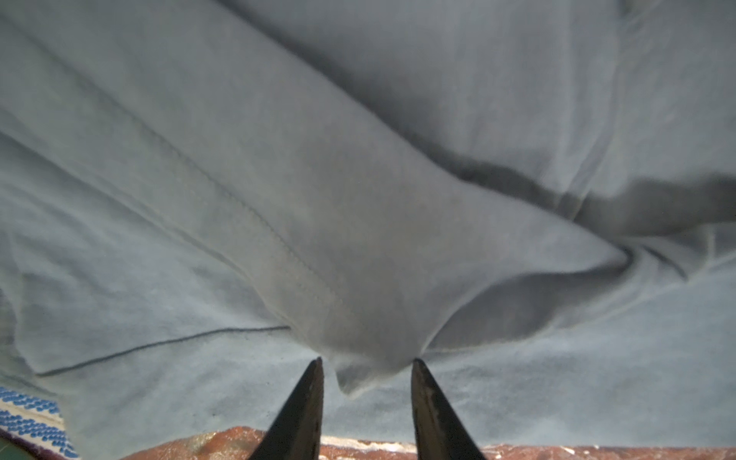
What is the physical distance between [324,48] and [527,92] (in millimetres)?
57

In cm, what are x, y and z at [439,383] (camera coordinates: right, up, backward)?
(3.2, -6.4, -11.5)

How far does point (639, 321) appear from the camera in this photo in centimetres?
9.2

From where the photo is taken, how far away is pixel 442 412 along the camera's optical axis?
68 mm

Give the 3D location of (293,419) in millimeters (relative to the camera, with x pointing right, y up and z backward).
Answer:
(-19, -46, -67)

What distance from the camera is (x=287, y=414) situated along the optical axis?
0.224 feet

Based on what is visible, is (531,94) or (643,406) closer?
(531,94)

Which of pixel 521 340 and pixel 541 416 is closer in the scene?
pixel 521 340

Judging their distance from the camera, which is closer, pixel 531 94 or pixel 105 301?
pixel 531 94

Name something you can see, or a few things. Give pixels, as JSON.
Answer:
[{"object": "grey cloth", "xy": [359, 278]}]

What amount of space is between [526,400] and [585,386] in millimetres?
23

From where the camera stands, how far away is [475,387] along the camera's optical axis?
11.3 centimetres

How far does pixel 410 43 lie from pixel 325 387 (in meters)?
0.130

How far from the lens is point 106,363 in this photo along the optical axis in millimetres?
107

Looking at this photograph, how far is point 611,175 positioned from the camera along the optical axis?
81 mm

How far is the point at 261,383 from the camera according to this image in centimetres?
12.1

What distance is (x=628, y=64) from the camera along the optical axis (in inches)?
2.81

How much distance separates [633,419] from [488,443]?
5.9 centimetres
